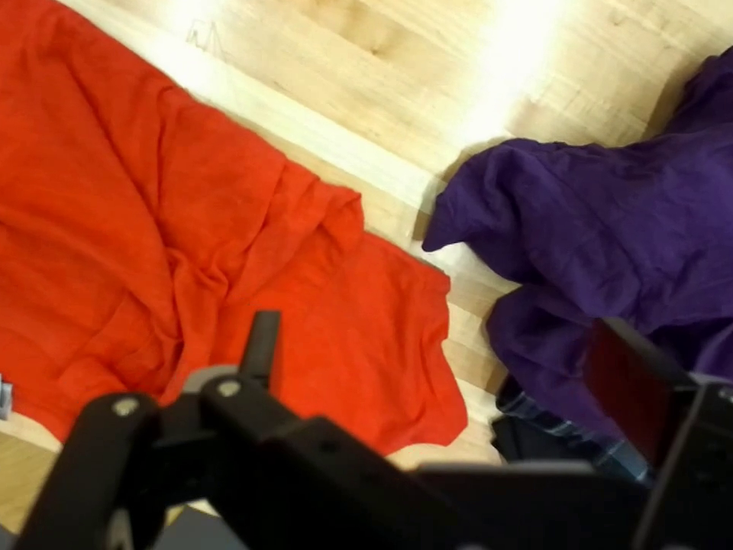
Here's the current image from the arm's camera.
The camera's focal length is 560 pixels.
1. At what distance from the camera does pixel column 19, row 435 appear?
Roughly 43.6 centimeters from the viewpoint.
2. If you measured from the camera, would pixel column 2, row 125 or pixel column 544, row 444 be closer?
Pixel column 2, row 125, I think.
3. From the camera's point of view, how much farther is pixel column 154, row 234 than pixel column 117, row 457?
29.8 centimeters more distance.
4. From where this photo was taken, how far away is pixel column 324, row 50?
Looks like 38.6 centimeters.
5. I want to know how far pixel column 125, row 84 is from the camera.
It's 37.3 centimeters away.
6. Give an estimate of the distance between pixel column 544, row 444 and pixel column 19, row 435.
Around 42.3 centimeters, point to point.
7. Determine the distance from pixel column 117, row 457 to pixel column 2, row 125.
Approximately 37.6 centimeters.
